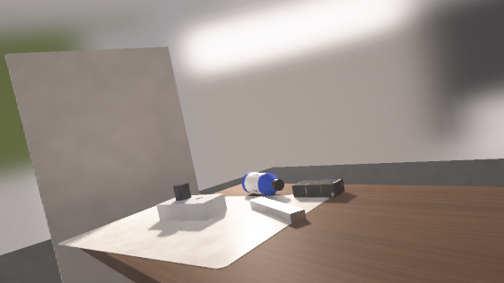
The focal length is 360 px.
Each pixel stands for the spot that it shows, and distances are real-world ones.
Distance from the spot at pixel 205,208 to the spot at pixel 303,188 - 24 cm
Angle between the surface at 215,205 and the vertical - 0 deg
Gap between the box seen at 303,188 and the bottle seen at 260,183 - 4 cm
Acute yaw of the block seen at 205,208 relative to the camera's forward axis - 57 deg
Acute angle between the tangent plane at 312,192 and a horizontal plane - 89 deg
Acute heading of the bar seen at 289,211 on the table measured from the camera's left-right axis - 66 deg
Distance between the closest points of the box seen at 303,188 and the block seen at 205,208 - 17 cm
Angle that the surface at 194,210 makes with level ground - 90 deg
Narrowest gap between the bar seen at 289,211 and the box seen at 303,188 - 7 cm
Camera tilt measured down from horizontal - 3 deg
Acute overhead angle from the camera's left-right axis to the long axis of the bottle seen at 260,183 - 57 deg
